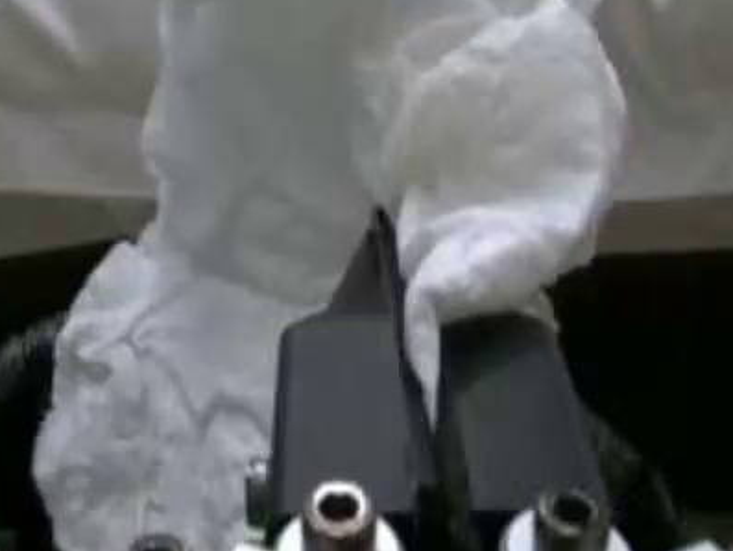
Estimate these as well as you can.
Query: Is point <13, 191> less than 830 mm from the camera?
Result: Yep.
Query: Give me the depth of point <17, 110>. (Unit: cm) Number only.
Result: 39.9
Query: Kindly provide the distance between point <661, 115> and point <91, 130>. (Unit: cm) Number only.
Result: 26.1
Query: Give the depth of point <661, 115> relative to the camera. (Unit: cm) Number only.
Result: 42.5
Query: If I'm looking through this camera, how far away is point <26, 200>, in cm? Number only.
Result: 41.7
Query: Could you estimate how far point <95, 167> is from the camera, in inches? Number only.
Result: 15.9
